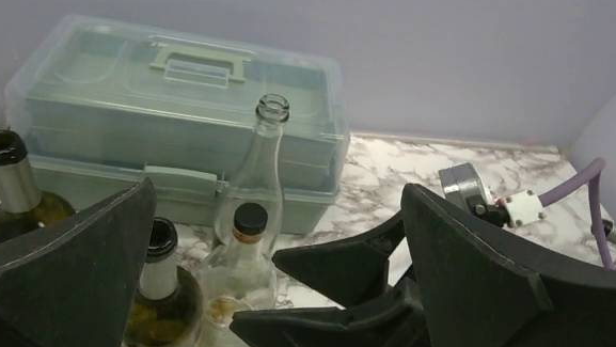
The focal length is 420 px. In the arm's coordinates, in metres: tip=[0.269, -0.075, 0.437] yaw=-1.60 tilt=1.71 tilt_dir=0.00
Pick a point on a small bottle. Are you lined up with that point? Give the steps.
Small bottle: at (27, 208)
Going straight down, the gripper lands: below the picture
Error right in the picture ≈ -0.180 m
Error up in the picture ≈ 0.120 m
Picture right, in the arm's axes = (cos(yaw), sin(yaw)) = (cos(-1.60), sin(-1.60)) = (-0.029, -1.000)
Picture up, in the arm's axes = (-sin(yaw), cos(yaw)) = (1.000, -0.029)
Move = error right × picture right + error up × picture up = -0.180 × (-0.029, -1.000) + 0.120 × (1.000, -0.029) = (0.125, 0.177) m
Goal = tip + move = (0.269, -0.075) + (0.125, 0.177) = (0.394, 0.102) m
Length of the move = √(0.125² + 0.177²) = 0.217 m
Lined up (within 0.02 m)? 0.217 ≥ 0.02, so no
